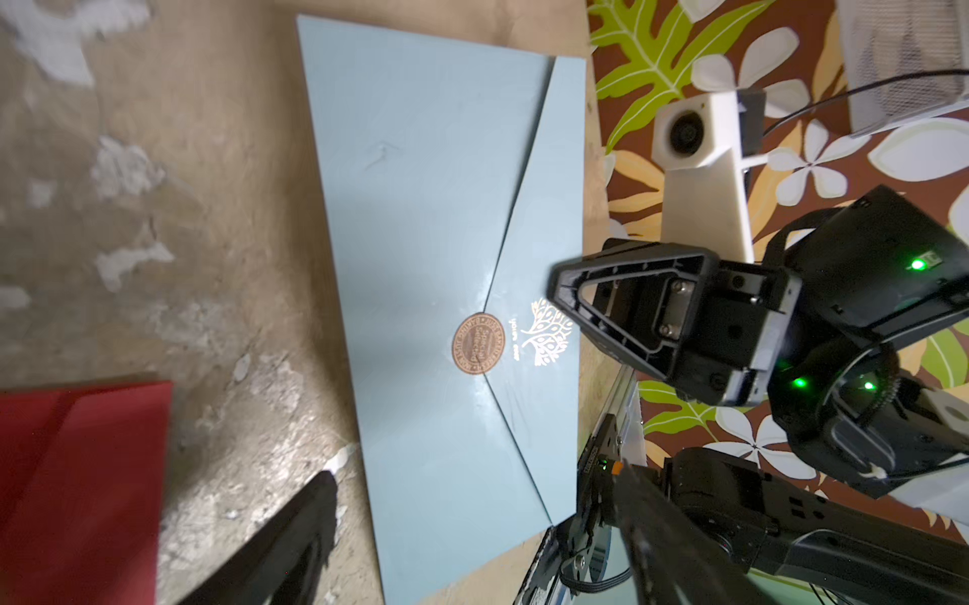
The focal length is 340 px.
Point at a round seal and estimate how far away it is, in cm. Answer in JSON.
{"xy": [476, 349], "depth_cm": 14.5}
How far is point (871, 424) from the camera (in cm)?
19.9
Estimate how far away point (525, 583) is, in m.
0.261
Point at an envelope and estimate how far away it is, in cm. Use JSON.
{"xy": [449, 124], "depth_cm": 12.3}
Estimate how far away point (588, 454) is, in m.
0.390
